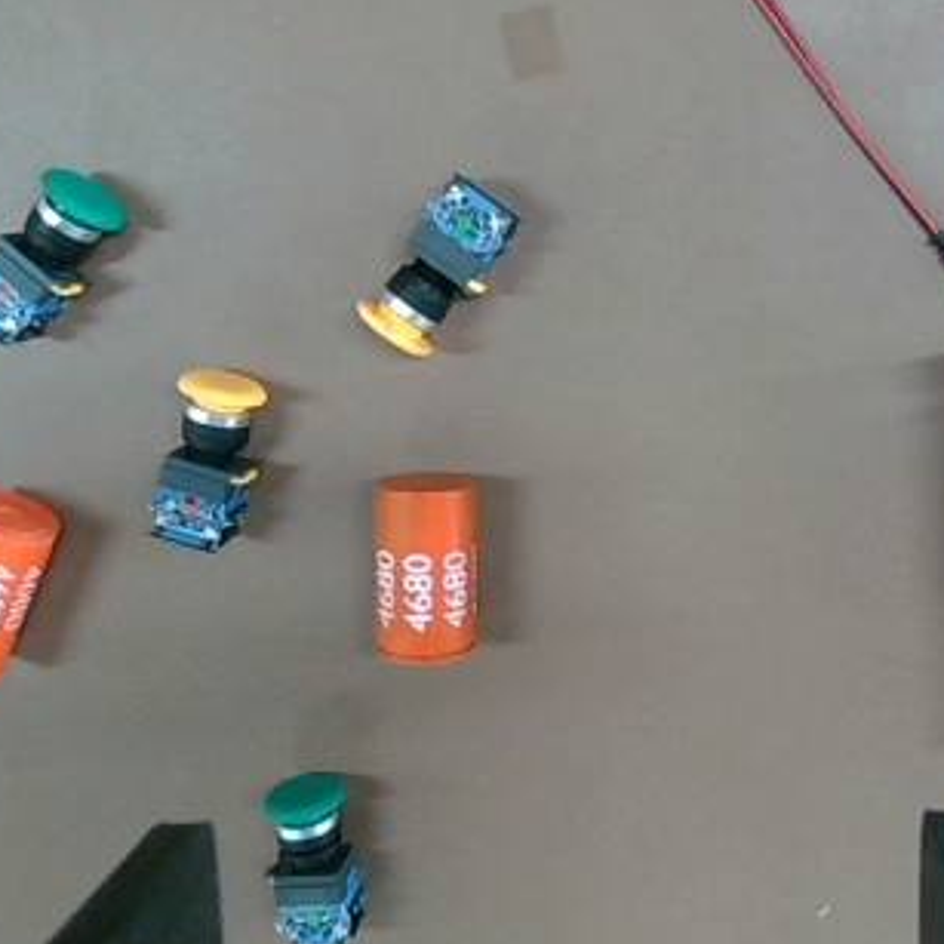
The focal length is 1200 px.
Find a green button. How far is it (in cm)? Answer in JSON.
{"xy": [72, 195], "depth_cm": 52.7}
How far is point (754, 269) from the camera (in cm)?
54.2
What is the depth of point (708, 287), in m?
0.545
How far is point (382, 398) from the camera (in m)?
0.561
